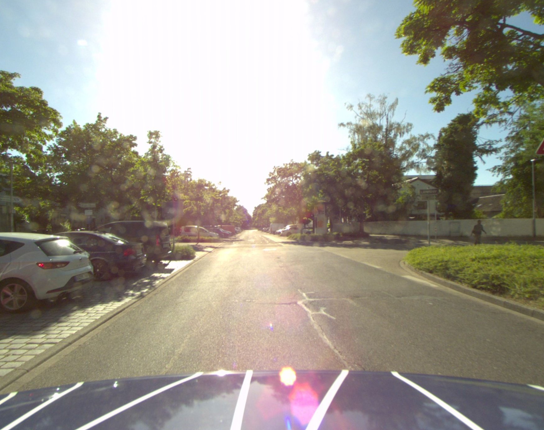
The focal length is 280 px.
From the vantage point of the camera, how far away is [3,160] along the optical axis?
1363 cm

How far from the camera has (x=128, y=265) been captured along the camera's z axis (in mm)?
7824

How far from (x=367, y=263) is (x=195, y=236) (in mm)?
20647

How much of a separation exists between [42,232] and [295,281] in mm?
26605

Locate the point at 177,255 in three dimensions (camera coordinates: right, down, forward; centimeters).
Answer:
(-460, 196, 1317)

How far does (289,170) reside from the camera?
3226 cm

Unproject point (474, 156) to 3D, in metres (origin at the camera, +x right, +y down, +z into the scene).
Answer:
(19.10, -5.44, 29.02)

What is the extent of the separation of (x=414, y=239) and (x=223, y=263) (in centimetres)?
2039

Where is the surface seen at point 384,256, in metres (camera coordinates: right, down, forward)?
(5.35, 2.07, 14.10)

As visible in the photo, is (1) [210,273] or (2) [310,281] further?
(1) [210,273]

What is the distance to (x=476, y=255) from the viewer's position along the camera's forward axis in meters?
7.87

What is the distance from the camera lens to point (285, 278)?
8540mm

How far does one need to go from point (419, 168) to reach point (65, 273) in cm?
3710

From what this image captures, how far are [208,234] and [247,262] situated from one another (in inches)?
677

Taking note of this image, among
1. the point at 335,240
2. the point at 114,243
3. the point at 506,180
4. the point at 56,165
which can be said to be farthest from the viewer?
the point at 506,180

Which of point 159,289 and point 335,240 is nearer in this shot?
point 159,289

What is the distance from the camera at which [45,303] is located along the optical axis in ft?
15.6

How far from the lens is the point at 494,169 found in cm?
3277

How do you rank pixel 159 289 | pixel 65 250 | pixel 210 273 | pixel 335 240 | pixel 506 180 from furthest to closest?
pixel 506 180 → pixel 335 240 → pixel 210 273 → pixel 159 289 → pixel 65 250

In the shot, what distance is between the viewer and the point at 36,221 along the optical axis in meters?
27.9

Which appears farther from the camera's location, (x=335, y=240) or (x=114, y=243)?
(x=335, y=240)

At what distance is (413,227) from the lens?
102ft

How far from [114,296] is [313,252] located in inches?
453
